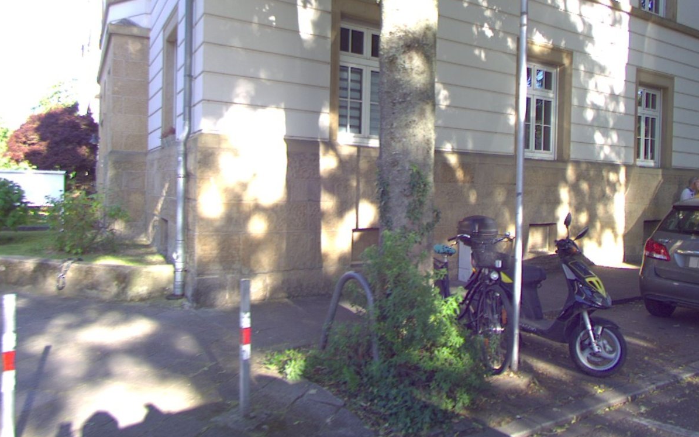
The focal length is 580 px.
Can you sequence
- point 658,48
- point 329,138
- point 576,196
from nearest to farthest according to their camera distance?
point 329,138, point 576,196, point 658,48

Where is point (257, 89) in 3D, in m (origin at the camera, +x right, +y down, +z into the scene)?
(-1.14, -1.54, 7.13)

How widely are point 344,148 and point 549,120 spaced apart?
5.15 meters

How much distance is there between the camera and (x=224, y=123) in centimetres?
688

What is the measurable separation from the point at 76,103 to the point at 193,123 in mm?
15749

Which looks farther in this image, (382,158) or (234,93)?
(234,93)

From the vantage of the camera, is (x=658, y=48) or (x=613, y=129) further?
(x=658, y=48)

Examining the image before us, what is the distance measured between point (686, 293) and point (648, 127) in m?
7.02

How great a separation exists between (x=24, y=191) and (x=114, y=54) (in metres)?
2.95

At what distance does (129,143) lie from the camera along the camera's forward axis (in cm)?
1122

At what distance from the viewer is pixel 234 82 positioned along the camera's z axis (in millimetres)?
6929

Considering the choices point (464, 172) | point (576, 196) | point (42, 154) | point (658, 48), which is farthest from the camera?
point (42, 154)

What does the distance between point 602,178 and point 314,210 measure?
651 centimetres

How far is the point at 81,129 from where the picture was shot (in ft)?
64.1

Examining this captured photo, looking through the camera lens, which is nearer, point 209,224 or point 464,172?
point 209,224

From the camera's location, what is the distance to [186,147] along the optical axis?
715cm

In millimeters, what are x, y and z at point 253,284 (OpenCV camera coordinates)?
(-1184, 771, 7148)

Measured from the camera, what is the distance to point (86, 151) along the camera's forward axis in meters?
19.3

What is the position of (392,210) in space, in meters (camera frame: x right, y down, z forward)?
(0.35, -0.06, 4.84)

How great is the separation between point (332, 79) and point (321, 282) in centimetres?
259

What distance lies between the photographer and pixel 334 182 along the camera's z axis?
25.6 ft

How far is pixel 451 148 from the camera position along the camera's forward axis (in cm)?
900

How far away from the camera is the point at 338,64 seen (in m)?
7.78
